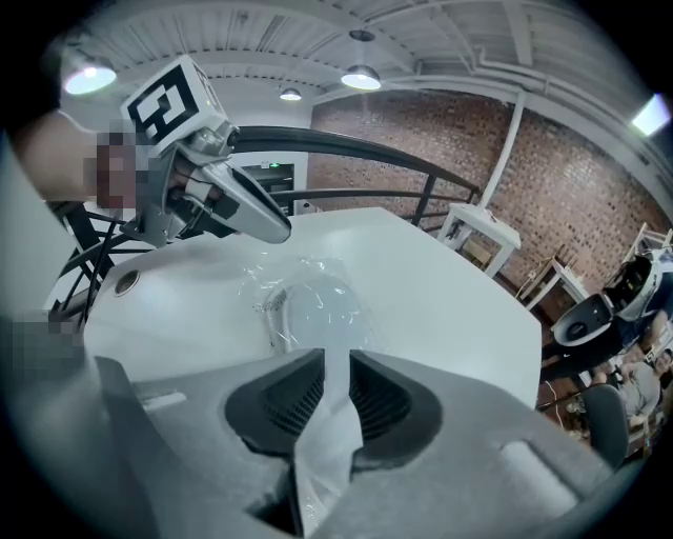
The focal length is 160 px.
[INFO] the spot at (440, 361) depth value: 15.8 cm
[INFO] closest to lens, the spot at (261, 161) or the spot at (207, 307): the spot at (207, 307)
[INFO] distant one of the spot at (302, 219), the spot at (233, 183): the spot at (302, 219)
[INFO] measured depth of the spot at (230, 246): 26.4 cm
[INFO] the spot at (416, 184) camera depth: 244.3 cm
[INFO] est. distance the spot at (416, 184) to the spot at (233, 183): 311.2 cm
